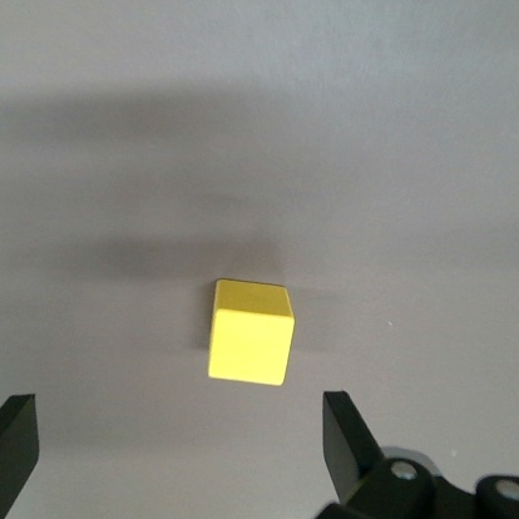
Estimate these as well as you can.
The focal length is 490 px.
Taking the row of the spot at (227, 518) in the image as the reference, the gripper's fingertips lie above it.
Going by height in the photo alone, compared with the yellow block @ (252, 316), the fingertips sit lower.
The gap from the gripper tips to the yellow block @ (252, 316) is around 124 mm.
